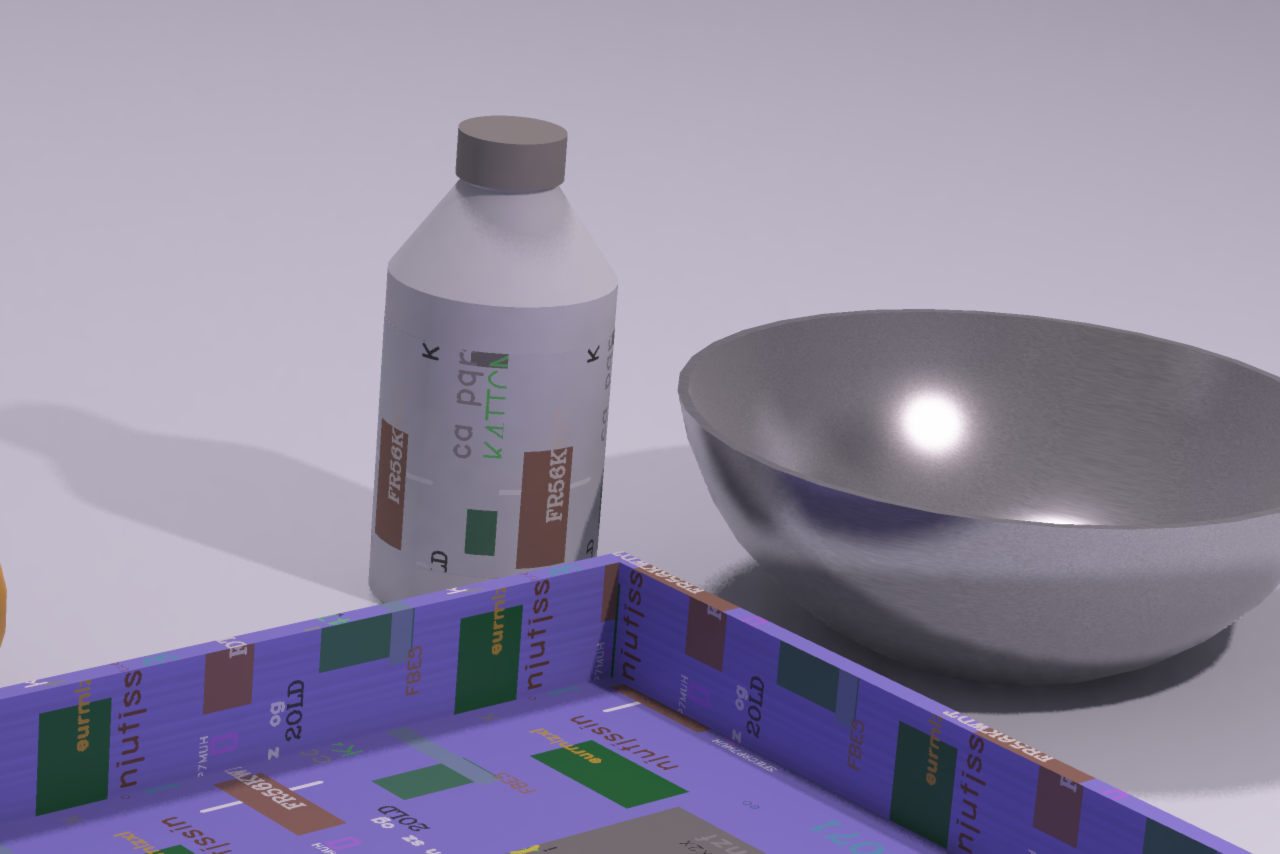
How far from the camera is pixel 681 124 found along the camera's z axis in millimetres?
1756

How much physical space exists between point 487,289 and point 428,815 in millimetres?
169

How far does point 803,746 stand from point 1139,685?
131mm

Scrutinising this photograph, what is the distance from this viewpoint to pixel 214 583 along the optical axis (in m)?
1.232

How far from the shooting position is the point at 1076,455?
4.273ft

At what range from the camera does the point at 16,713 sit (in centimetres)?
105.2

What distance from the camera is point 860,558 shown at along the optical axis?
45.57 inches

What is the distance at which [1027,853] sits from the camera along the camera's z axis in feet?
3.498

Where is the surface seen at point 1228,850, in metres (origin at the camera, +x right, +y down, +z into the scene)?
(0.136, 0.098, 1.018)

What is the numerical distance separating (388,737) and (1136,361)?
11.44 inches

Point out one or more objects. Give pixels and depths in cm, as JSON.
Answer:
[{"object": "bowl", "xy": [1000, 456], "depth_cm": 130.6}]

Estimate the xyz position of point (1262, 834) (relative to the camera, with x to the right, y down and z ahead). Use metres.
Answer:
(0.158, 0.104, 1.120)

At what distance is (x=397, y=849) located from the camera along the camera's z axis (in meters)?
1.063

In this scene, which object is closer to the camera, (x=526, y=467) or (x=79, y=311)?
(x=526, y=467)

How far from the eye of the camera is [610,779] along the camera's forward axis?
1113mm

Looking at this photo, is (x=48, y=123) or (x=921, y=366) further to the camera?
(x=48, y=123)

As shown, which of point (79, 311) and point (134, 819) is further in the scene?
point (79, 311)

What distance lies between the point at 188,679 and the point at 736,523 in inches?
7.13
